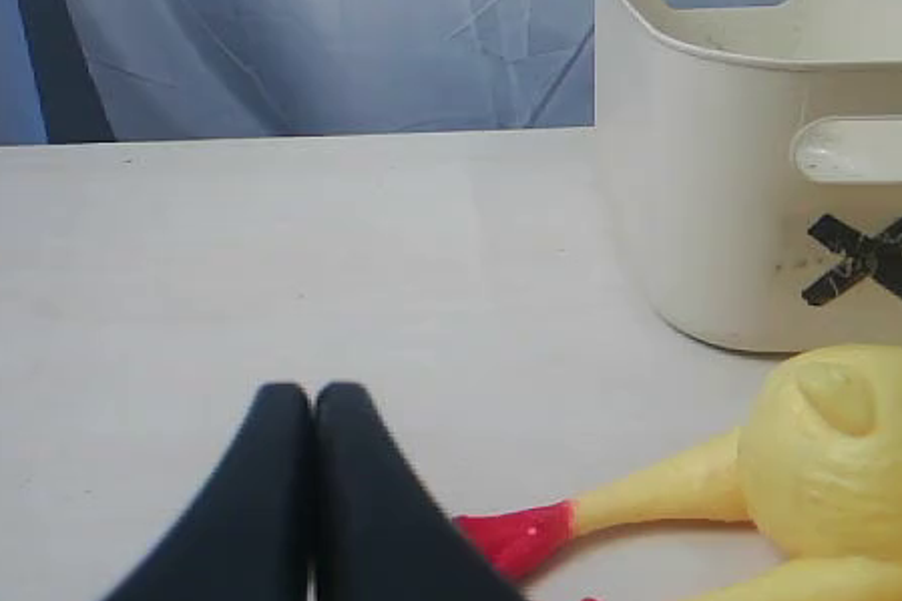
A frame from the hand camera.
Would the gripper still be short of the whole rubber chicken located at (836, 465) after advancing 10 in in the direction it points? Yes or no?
No.
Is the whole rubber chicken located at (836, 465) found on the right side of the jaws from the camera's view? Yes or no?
Yes.
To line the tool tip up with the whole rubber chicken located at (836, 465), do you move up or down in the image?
Go down to aim at the whole rubber chicken located at (836, 465).
